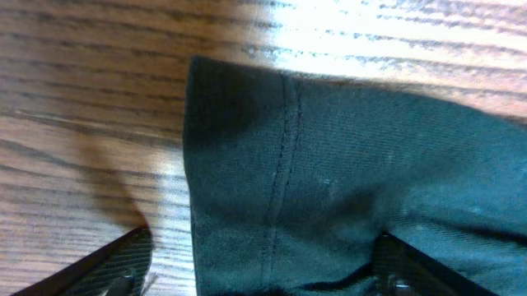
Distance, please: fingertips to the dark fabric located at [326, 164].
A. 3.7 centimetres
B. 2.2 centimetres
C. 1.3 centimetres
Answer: A.
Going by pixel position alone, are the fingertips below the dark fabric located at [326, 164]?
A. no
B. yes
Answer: B.
